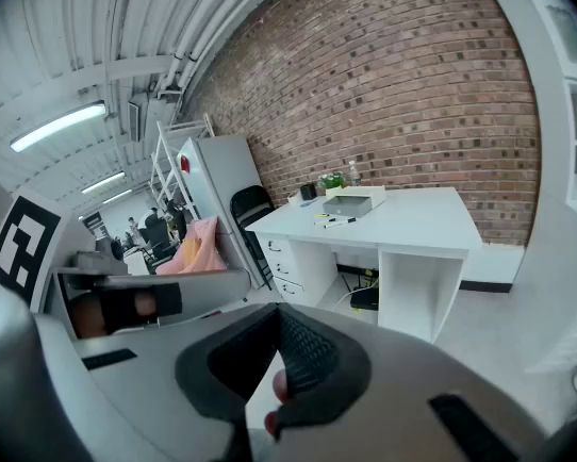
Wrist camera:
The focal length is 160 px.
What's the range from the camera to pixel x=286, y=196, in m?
1.539
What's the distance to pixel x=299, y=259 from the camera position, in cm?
103.5
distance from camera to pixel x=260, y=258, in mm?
1425
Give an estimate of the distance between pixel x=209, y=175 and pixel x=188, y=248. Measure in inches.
27.5
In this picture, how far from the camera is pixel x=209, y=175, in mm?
1162
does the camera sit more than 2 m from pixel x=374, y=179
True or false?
false
